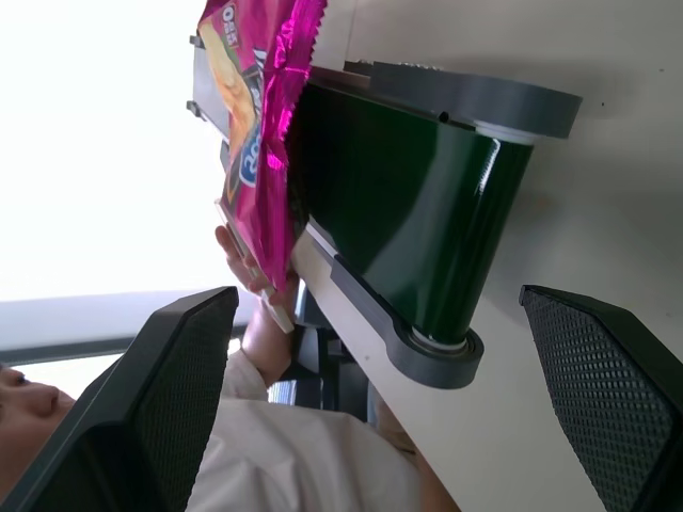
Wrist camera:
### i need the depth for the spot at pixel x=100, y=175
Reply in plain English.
The spot at pixel x=100, y=175 lies at roughly 87.2cm from the camera.

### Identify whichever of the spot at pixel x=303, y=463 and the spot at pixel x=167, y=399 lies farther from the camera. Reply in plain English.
Given the spot at pixel x=303, y=463 and the spot at pixel x=167, y=399, the farther one from the lens is the spot at pixel x=303, y=463.

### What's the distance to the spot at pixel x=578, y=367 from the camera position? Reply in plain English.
The distance from the camera to the spot at pixel x=578, y=367 is 7.9cm.

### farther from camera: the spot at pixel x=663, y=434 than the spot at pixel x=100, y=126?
No.

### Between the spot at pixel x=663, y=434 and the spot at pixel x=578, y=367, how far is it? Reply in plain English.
The 3D distance between the spot at pixel x=578, y=367 and the spot at pixel x=663, y=434 comes to 1.9cm.

